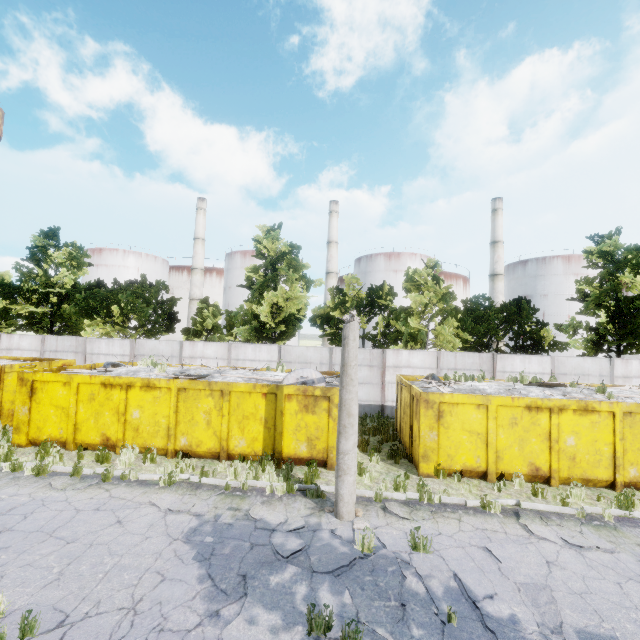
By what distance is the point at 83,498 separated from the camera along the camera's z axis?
8023mm

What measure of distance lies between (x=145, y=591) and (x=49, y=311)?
23958mm

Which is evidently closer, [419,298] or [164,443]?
[164,443]

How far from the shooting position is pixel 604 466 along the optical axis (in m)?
9.63

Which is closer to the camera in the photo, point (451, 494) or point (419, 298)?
point (451, 494)

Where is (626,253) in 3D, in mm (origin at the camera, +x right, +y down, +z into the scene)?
(18348, -3981, 19156)

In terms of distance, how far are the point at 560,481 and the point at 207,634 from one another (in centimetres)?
1041

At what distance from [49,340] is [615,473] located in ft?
89.1

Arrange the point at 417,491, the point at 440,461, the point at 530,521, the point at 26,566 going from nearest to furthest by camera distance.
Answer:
the point at 26,566, the point at 530,521, the point at 417,491, the point at 440,461

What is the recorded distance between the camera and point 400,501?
8477 mm

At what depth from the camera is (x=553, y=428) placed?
9766mm

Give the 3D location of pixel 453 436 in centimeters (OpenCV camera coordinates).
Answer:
(419, 366, 1005)

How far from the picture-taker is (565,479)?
32.0ft

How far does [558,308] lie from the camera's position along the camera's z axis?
45375 mm

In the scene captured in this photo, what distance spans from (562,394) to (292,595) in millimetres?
10670

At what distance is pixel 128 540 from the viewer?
649 centimetres

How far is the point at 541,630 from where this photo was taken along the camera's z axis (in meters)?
4.80

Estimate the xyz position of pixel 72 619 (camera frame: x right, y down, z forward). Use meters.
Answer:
(-3.63, 4.39, 4.69)

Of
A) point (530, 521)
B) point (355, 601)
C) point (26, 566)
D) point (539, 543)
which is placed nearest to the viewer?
point (355, 601)

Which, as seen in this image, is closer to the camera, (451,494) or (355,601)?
(355,601)

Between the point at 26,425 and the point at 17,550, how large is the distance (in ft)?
22.7

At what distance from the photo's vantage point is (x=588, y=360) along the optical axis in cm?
1666

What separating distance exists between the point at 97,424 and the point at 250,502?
670 centimetres
